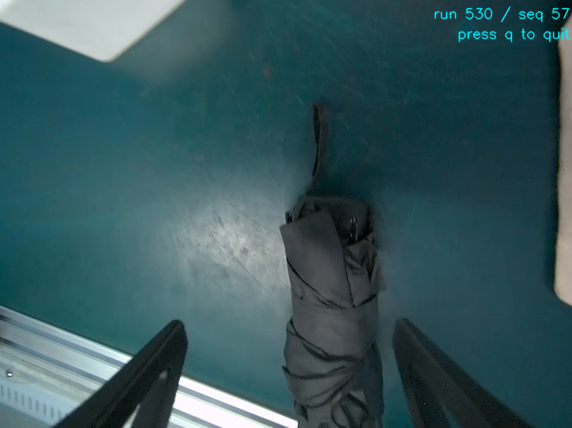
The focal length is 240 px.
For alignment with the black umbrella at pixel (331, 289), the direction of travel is right.
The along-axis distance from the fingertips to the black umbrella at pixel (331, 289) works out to 1.9in.
